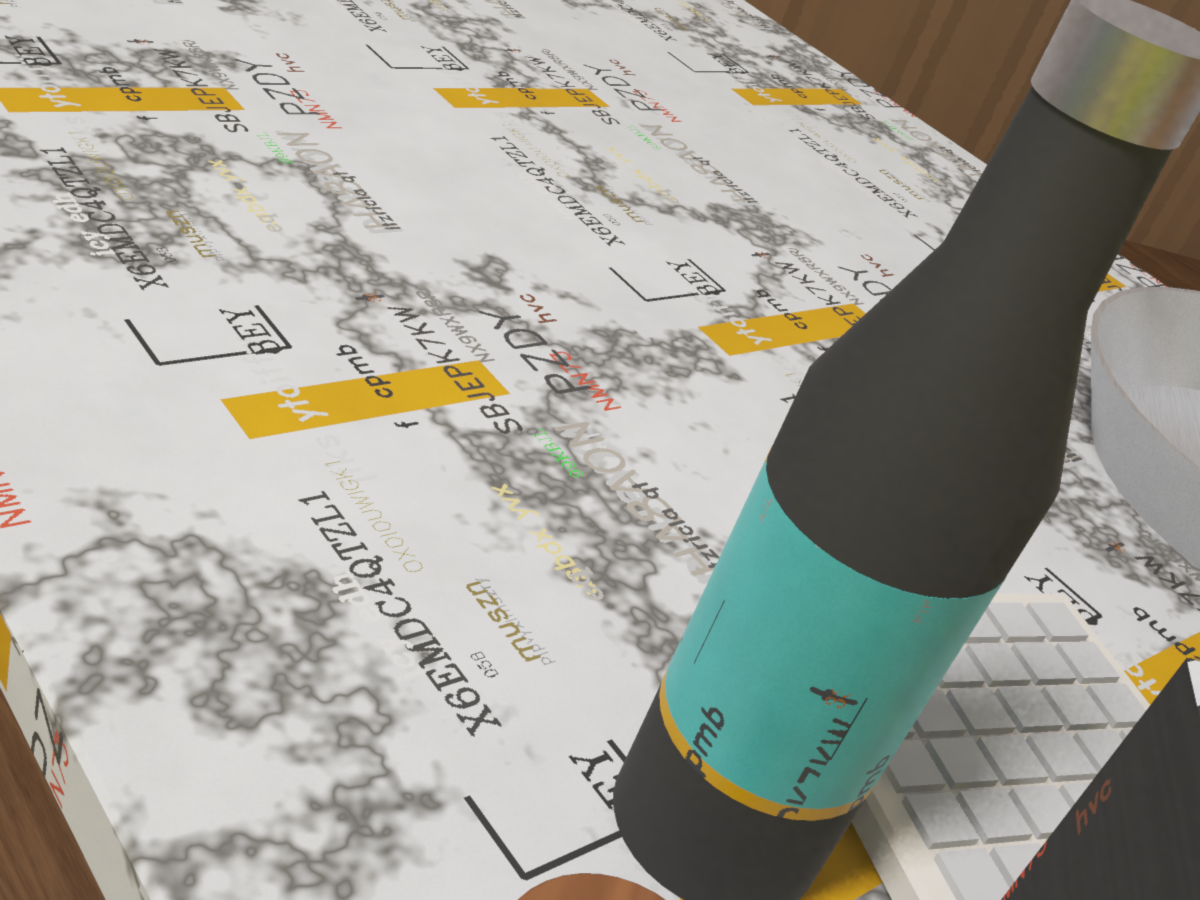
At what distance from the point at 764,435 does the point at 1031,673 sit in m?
0.15

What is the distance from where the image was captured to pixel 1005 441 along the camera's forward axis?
10.83 inches

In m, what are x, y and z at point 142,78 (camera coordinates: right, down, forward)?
(-0.209, -0.170, 0.631)

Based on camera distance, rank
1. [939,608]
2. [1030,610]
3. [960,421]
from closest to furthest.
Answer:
[960,421] → [939,608] → [1030,610]

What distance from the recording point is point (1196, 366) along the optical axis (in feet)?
2.29

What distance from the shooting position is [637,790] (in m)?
0.36

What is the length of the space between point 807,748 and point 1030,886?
11.1cm

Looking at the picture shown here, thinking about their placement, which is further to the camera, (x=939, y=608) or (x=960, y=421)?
(x=939, y=608)

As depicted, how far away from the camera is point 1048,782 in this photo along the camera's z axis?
41.2 centimetres

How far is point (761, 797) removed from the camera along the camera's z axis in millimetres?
330

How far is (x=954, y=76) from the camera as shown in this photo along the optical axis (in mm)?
2929

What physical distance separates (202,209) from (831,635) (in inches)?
14.08

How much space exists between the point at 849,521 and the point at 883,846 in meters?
0.13

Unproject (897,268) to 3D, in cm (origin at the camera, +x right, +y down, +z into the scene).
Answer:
(15.5, -9.5, 72.0)

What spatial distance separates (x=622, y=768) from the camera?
1.229 ft

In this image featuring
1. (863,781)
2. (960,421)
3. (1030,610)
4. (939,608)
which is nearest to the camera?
(960,421)

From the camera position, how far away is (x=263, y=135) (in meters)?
0.62

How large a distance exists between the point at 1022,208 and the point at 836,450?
0.06 meters

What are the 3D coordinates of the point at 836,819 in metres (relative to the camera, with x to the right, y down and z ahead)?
(0.058, 0.091, 0.340)

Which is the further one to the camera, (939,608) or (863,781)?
(863,781)

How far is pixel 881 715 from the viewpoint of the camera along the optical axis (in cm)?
31.4

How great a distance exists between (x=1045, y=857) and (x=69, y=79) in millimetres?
550

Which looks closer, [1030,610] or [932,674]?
[932,674]
